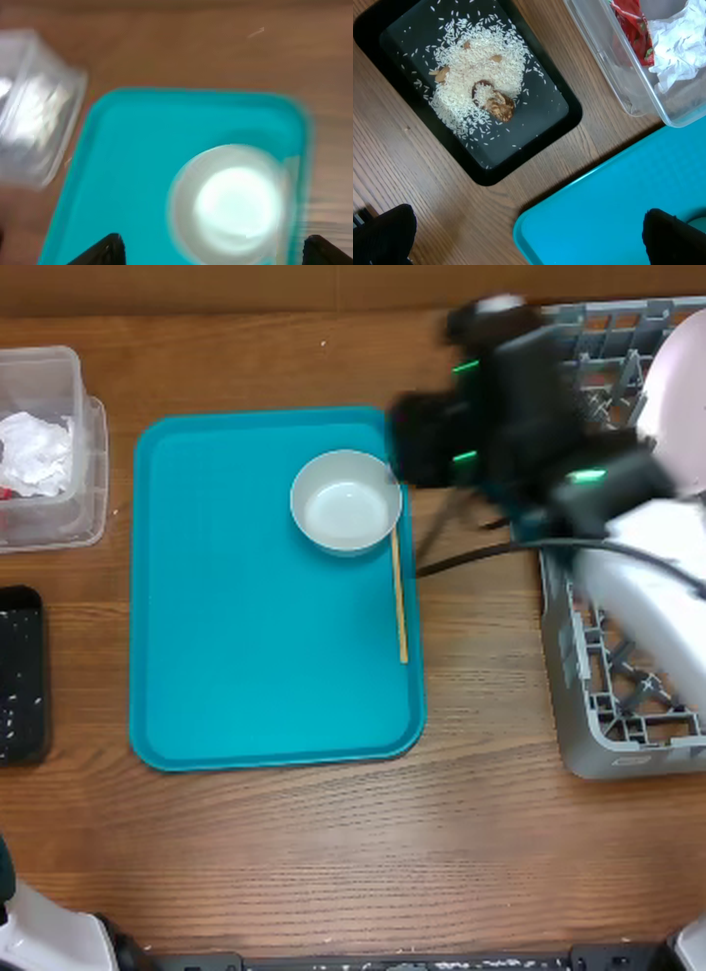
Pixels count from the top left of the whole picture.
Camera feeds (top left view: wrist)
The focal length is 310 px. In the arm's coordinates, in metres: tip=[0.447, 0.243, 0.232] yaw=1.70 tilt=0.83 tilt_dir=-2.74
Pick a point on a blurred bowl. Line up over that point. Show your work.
Blurred bowl: pixel (229, 208)
Spot straight below the gripper: (280, 253)
Error right in the picture ≈ -0.049 m
Error up in the picture ≈ 0.044 m
Picture right, in the arm's axes = (cos(yaw), sin(yaw)) = (cos(1.70), sin(1.70)) = (-0.129, 0.992)
Picture up, in the arm's axes = (-sin(yaw), cos(yaw)) = (-0.992, -0.129)
Move = error right × picture right + error up × picture up = -0.049 × (-0.129, 0.992) + 0.044 × (-0.992, -0.129) = (-0.037, -0.054) m
Goal = tip + move = (0.447, 0.243) + (-0.037, -0.054) = (0.410, 0.189) m
Length of the move = √((-0.037)² + (-0.054)²) = 0.065 m
Lined up to begin with (within 0.02 m)? 0.065 ≥ 0.02, so no
